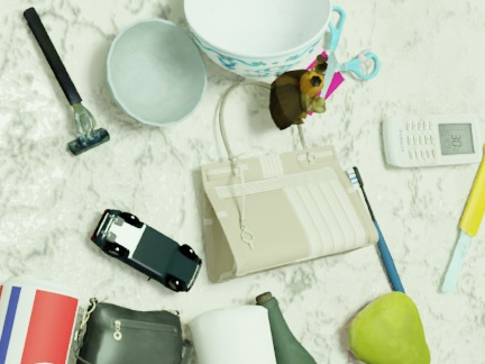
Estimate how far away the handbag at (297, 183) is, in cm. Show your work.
Opposite edges: (242, 83), (242, 277)
Real size parallel to the image plane ≈ 20.2 cm
Apparent size = 277 - 83 = 194 px
Focal length ≈ 1030 px
Depth = focal length × real size / apparent size = 1030 × 20.2 / 194 = 107.2 cm
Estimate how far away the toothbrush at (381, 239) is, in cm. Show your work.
Opposite edges: (352, 167), (399, 292)
Real size parallel to the image plane ≈ 14.9 cm
Apparent size = √((399 - 352)² + (292 - 167)²) = 134 px
Depth = focal length × real size / apparent size = 1030 × 14.9 / 134 = 114.5 cm
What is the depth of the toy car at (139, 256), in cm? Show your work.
Opposite edges: (98, 221), (197, 277)
Real size parallel to the image plane ≈ 10.8 cm
Apparent size = √((197 - 98)² + (277 - 221)²) = 114 px
Depth = focal length × real size / apparent size = 1030 × 10.8 / 114 = 97.6 cm
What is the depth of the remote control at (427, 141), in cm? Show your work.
Opposite edges: (381, 140), (484, 140)
Real size parallel to the image plane ≈ 12.0 cm
Apparent size = 484 - 381 = 103 px
Depth = focal length × real size / apparent size = 1030 × 12.0 / 103 = 120.0 cm
